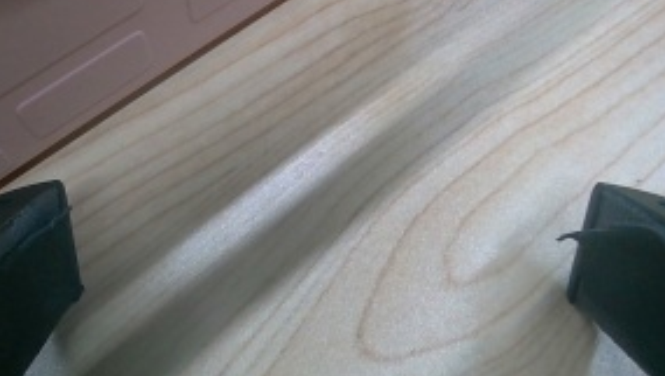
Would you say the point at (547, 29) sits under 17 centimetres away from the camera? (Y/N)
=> Y.
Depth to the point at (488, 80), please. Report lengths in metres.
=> 0.119 metres.
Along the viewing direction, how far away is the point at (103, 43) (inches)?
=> 3.5 inches.
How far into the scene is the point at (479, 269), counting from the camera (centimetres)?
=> 10.0 centimetres.
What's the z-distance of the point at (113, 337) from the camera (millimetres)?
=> 88 millimetres.
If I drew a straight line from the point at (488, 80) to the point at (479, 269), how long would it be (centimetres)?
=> 4.5 centimetres.
